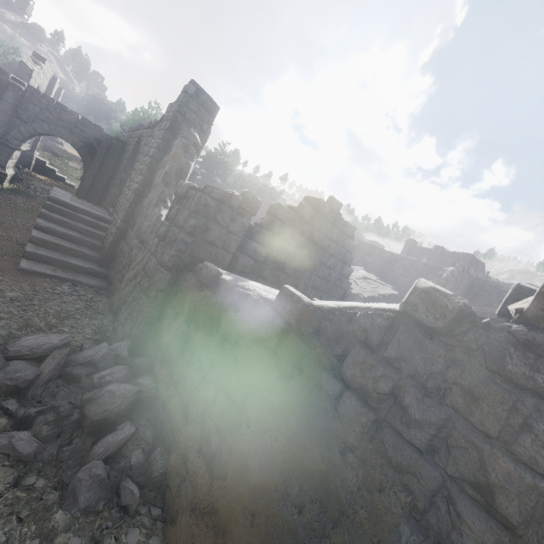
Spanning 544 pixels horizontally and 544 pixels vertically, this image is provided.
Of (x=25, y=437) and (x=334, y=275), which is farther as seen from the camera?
(x=334, y=275)

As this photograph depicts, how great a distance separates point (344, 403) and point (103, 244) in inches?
432

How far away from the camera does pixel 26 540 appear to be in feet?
9.75

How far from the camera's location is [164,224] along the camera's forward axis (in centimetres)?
624

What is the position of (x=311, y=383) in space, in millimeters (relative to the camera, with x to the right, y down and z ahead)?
(429, 1214, 2953)

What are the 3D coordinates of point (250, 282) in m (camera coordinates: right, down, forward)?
(-0.37, 0.18, 4.70)

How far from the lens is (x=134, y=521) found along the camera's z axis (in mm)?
3580

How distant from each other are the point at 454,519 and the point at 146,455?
418 cm

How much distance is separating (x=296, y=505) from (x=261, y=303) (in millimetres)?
2264

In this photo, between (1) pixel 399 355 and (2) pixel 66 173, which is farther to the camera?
(2) pixel 66 173

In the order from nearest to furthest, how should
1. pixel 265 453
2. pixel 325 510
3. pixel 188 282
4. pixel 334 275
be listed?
pixel 325 510 < pixel 265 453 < pixel 188 282 < pixel 334 275

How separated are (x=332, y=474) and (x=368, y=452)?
429 millimetres

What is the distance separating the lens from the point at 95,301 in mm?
8258

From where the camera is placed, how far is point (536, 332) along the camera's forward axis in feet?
6.26

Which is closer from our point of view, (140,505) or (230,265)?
(140,505)

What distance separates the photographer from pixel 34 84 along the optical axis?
19.3 metres

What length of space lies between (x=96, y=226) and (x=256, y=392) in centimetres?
1140

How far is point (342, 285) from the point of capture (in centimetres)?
1012

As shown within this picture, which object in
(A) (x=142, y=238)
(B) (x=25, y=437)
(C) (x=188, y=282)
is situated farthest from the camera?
(A) (x=142, y=238)

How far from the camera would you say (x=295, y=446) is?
9.32ft

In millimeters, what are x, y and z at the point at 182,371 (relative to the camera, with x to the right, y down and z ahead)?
(-1552, 1728, 4707)

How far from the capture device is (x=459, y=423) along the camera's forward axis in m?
2.04

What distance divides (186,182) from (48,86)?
27973 millimetres
